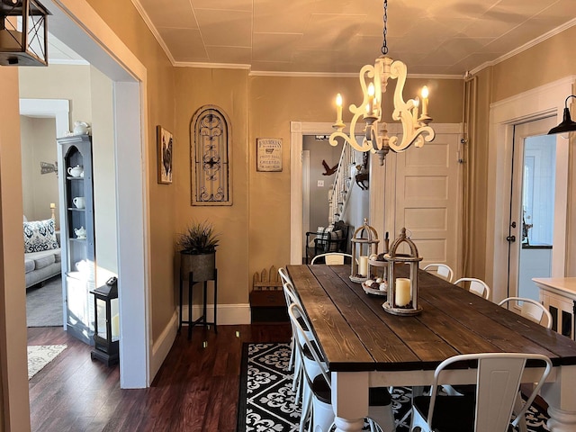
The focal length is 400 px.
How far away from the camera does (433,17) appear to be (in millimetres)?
2869

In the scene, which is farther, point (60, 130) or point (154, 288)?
point (60, 130)

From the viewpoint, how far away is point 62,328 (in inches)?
155

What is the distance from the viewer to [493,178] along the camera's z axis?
3865 mm

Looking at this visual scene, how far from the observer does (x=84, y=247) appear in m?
3.56

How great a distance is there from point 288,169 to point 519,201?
2271 millimetres

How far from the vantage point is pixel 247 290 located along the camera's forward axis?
164 inches

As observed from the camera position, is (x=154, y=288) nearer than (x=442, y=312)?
No

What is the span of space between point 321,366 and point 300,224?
2.65 meters

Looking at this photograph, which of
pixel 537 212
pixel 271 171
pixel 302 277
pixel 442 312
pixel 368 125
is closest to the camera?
pixel 442 312

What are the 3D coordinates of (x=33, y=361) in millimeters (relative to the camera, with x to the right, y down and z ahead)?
(-2018, 1153, 3152)

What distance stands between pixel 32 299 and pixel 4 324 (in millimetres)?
4477

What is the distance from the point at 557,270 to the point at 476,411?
2188mm

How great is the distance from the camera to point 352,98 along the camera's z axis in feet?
14.0

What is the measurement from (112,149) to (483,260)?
144 inches

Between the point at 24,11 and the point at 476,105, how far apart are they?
4.12 m

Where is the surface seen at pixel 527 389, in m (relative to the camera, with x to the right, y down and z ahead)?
(1.65, 1.19, 2.73)

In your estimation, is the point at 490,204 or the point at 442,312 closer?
the point at 442,312

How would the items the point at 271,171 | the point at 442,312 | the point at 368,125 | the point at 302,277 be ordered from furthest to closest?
the point at 271,171, the point at 302,277, the point at 368,125, the point at 442,312

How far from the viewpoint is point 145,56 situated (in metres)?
2.86

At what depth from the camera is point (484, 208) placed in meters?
4.02

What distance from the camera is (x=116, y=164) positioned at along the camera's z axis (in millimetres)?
2699

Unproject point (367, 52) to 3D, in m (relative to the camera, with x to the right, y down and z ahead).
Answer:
(0.73, -1.49, 3.63)
